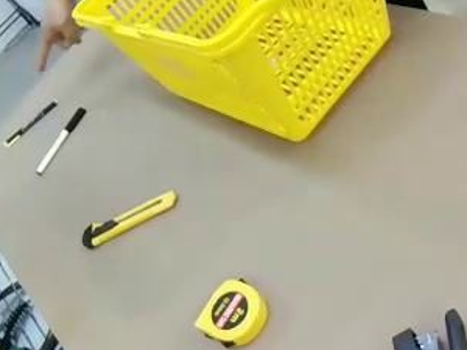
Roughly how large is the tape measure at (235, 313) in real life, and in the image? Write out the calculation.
Physical size ≈ 5.8 cm
Opposite edges: (219, 340), (253, 287)
Size in pixels = √((253 − 219)² + (340 − 287)²) = 63 px
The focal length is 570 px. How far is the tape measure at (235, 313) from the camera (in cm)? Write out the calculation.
Depth = focal length × physical size ÷ size in pixels = 570 × 5.8 ÷ 63 = 52.5 cm
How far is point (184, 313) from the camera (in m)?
0.577
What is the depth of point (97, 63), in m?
1.020
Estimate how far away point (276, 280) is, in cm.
54.3
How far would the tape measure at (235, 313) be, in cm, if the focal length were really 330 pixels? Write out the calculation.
Depth = focal length × physical size ÷ size in pixels = 330 × 5.8 ÷ 63 = 30.4 cm
